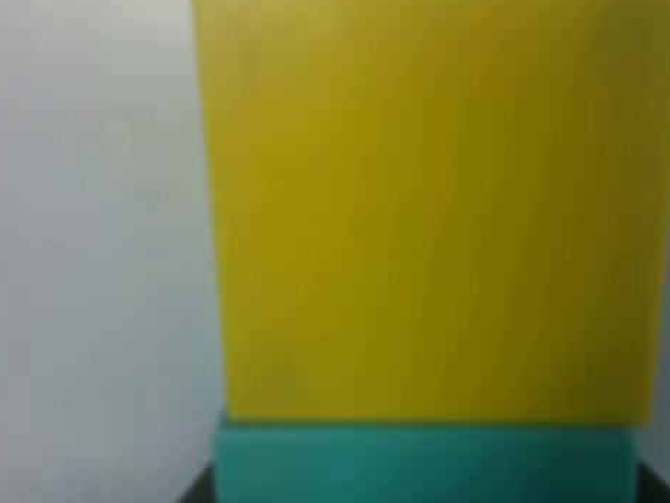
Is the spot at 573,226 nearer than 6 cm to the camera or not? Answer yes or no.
no

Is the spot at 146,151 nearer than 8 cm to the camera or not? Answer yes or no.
no

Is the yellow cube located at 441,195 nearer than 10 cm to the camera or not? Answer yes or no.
yes

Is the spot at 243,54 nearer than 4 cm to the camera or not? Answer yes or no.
no

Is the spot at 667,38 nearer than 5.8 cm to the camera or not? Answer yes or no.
no

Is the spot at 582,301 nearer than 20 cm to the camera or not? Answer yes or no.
yes

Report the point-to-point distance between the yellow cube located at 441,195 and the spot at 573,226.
around 1.3 cm

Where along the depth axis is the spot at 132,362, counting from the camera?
around 12.4 cm

